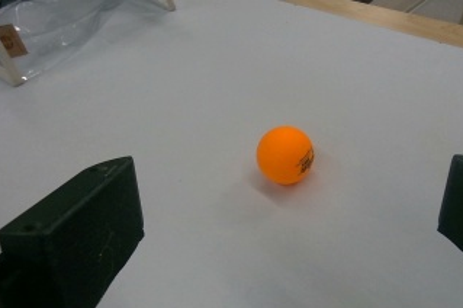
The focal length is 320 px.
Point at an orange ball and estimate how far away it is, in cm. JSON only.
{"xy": [285, 153], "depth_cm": 20.6}
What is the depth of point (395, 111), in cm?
27.5
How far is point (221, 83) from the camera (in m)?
0.32
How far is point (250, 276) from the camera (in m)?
0.18
